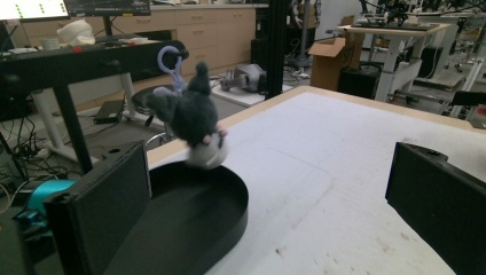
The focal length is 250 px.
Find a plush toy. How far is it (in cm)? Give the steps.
Pixel: (185, 110)
Edges: (181, 93), (221, 161)
Apparent size = √((221 − 181)² + (161 − 93)²) = 79 px
Real size ≈ 9.8 cm
Distance from the camera = focal length × real size / apparent size = 250 × 9.8 / 79 = 31.0 cm
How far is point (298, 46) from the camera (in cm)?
373.5
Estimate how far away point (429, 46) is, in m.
2.726
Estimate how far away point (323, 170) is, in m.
0.389
